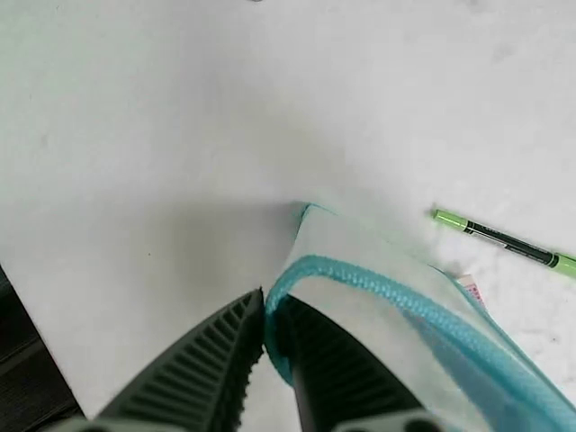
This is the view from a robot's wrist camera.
What distance is there between point (x=134, y=26) and point (x=48, y=157) in centimetres? Round it. Tell me briefly.
Answer:
~12 cm
How far from the camera would you say point (x=272, y=108) is in centimetres? Round it. Tell me briefly.
Answer:
I'd estimate 32 cm.
In this photo, does point (x=134, y=26) lie less than 20 cm from the point the shot was taken from?
Answer:
Nope
